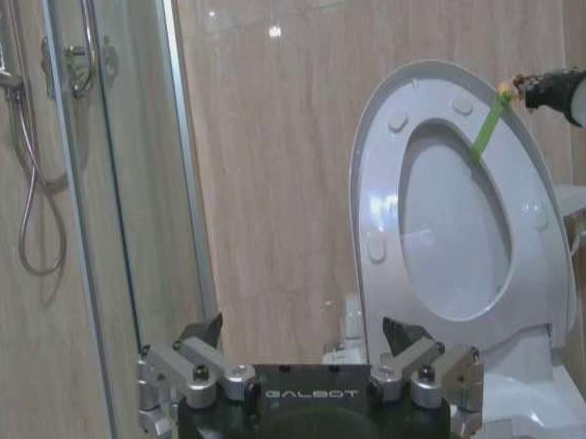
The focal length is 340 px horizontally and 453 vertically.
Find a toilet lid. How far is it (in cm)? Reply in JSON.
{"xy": [461, 242], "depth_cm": 69.8}
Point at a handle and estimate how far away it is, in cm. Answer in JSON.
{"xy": [78, 91], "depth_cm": 60.7}
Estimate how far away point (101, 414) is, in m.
1.07
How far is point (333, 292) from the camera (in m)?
1.02
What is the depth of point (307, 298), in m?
1.02
